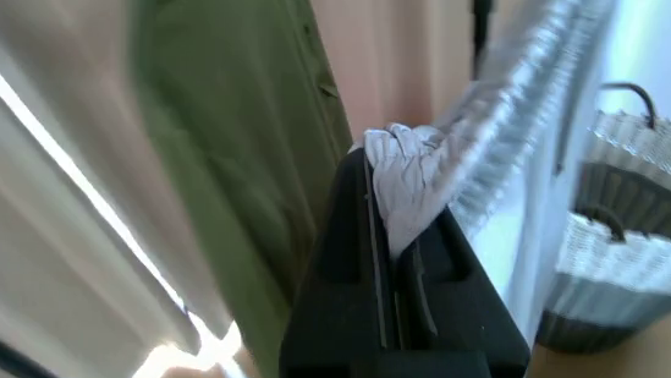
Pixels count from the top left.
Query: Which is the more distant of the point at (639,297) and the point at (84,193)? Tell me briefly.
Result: The point at (639,297).
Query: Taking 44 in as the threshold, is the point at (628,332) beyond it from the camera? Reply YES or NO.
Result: NO
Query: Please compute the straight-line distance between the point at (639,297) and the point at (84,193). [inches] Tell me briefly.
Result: ~36.8 in
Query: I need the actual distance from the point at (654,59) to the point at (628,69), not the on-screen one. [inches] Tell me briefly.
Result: I'd say 2.3 in.
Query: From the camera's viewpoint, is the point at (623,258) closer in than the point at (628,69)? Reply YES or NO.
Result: YES
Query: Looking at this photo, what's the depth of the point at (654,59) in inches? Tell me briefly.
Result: Depth: 38.5 in.
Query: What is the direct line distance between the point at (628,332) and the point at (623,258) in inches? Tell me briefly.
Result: About 11.1 in, straight-line.
